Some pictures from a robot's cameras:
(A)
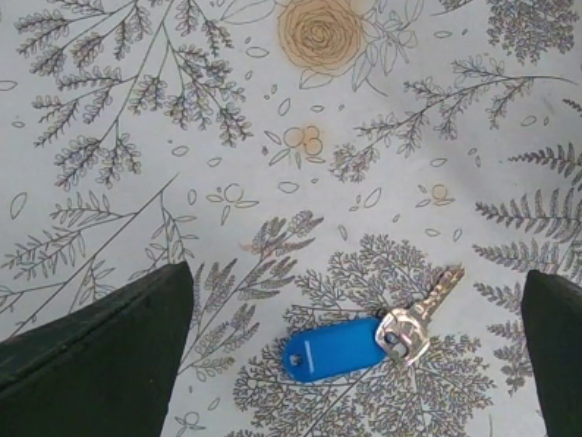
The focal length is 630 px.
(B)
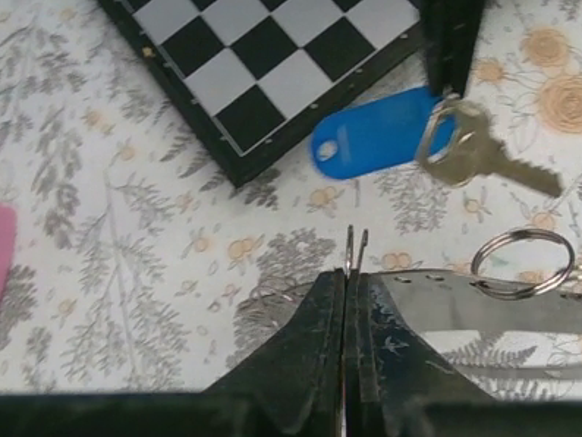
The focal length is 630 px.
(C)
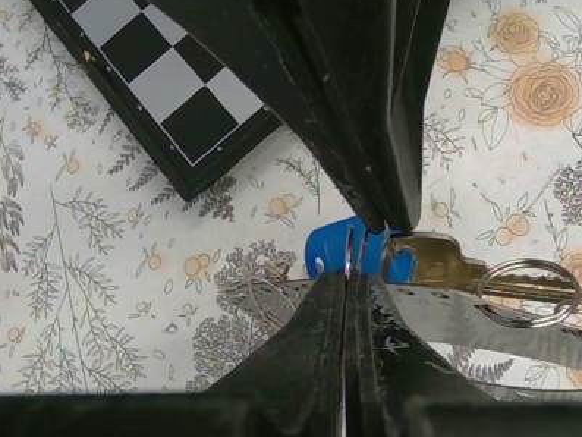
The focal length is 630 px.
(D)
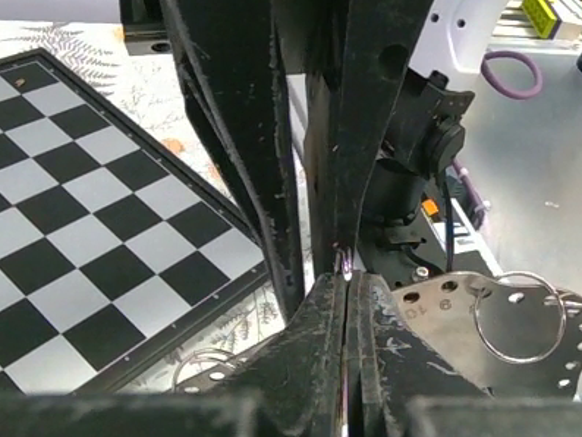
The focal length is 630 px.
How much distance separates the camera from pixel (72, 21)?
approximately 69.8 cm
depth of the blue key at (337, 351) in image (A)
approximately 27.4 cm
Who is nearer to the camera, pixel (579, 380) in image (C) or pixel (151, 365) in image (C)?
pixel (579, 380) in image (C)
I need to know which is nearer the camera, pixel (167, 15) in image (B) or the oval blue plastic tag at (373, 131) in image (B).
the oval blue plastic tag at (373, 131) in image (B)
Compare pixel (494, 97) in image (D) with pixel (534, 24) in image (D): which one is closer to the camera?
pixel (494, 97) in image (D)
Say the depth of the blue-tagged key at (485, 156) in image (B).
approximately 18.6 cm
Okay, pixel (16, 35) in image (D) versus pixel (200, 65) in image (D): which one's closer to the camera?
pixel (200, 65) in image (D)
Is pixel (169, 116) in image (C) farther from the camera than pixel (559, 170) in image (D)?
nope
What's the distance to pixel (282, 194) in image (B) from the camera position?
approximately 40.1 cm
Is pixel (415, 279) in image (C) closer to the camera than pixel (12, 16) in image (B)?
yep
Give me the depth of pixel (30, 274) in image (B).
approximately 43.4 cm
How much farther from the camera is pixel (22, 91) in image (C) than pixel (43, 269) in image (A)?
16.8 cm
